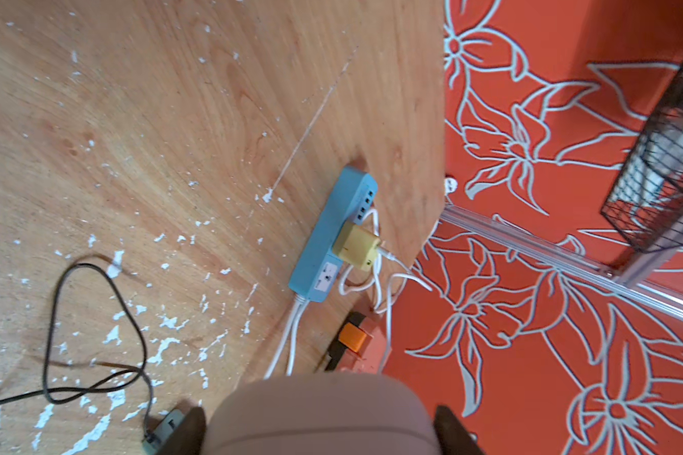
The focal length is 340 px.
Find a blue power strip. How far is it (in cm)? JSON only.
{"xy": [354, 192], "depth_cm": 40.6}
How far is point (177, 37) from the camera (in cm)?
21.1
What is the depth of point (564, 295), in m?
0.77
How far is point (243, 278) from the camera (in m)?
0.35
